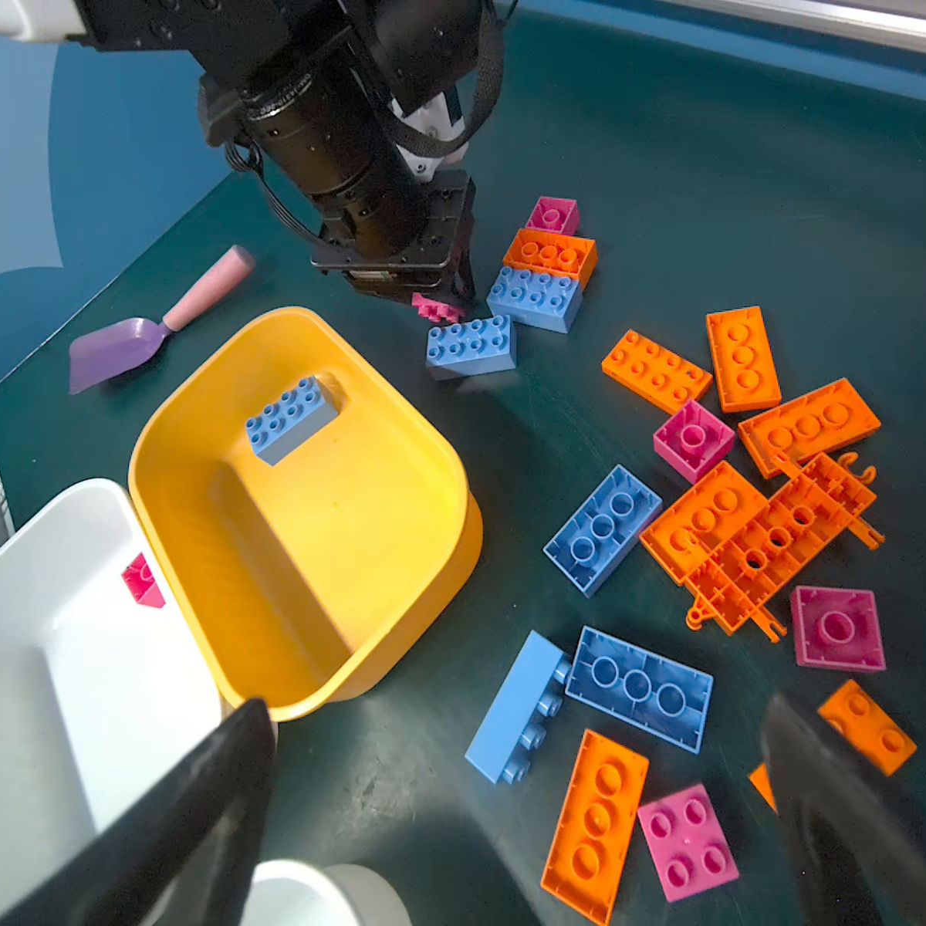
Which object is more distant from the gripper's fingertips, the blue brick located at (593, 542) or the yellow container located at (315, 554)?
yellow container
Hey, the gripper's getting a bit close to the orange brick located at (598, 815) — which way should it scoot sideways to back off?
left
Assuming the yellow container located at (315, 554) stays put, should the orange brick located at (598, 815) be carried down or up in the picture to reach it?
up
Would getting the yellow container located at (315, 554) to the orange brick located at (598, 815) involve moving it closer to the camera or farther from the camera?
closer
